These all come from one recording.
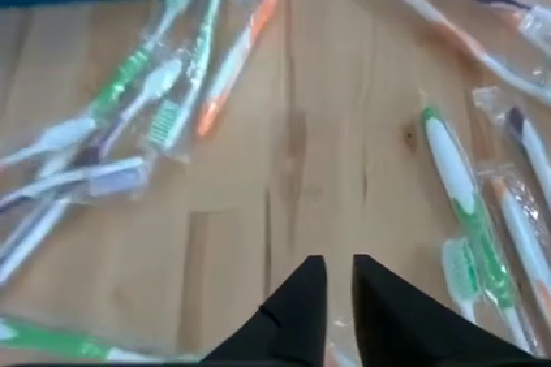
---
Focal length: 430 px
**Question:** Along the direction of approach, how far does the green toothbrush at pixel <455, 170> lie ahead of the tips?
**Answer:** 12.7 centimetres.

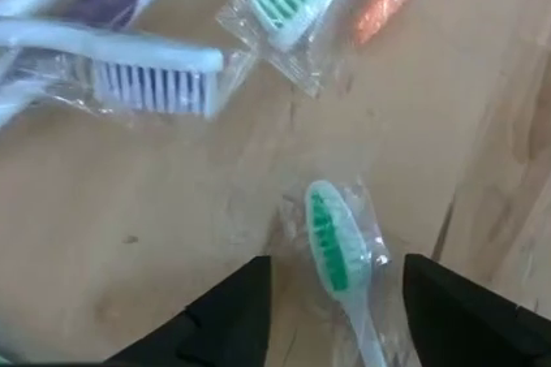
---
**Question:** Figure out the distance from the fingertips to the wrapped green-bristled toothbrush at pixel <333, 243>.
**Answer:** 1.0 centimetres.

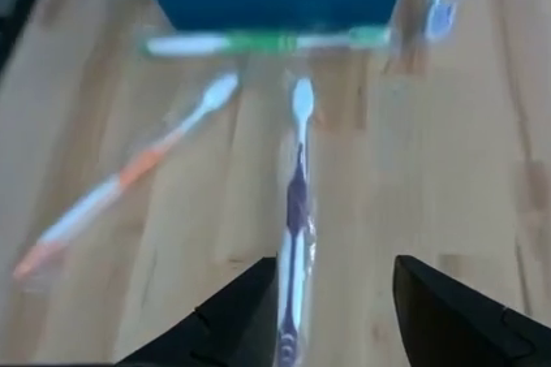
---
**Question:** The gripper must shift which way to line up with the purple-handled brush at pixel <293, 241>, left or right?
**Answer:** Left.

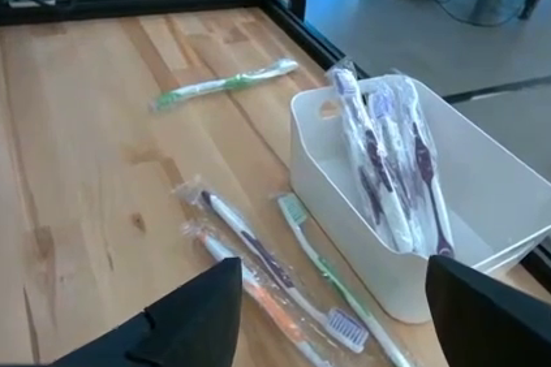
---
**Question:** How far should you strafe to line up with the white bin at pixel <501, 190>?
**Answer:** 14.8 centimetres to the right.

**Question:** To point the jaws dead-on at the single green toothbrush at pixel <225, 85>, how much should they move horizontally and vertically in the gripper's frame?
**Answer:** 9.9 centimetres to the left; 1.6 centimetres up.

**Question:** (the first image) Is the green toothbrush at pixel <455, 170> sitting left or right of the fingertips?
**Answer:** Right.

